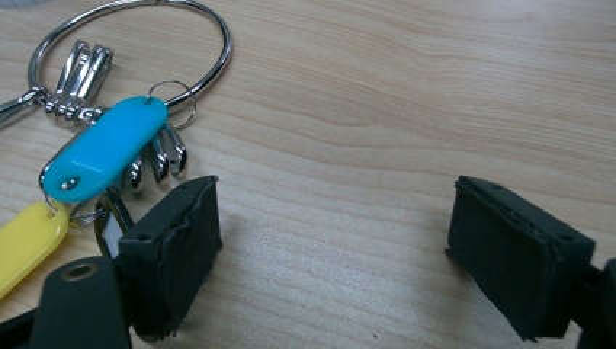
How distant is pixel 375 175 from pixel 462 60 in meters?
0.075

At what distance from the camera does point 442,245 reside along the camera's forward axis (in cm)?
10.4

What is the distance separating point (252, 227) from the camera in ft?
0.348

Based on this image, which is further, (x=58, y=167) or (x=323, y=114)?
(x=323, y=114)

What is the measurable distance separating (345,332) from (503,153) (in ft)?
0.290

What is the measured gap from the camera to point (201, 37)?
0.152 m

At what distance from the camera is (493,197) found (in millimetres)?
74

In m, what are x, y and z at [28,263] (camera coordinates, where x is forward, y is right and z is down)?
(0.094, -0.083, 0.027)

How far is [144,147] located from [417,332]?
0.105 metres

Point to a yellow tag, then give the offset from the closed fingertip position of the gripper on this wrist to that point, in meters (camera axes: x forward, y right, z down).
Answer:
(21,240), offset (-0.016, -0.097, 0.014)

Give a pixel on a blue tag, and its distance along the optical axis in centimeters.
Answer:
(109, 146), 9.8 centimeters

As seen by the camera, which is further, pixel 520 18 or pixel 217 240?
pixel 520 18

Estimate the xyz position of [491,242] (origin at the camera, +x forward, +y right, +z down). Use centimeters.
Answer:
(7.3, 4.3, 1.6)

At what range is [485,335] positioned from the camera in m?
0.092

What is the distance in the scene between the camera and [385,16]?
0.520 feet

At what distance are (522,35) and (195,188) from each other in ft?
0.545

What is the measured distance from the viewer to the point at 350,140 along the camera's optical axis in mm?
122

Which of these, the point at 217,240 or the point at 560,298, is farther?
the point at 217,240

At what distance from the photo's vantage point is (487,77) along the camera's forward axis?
0.138 metres

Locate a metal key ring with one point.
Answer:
(211,44)
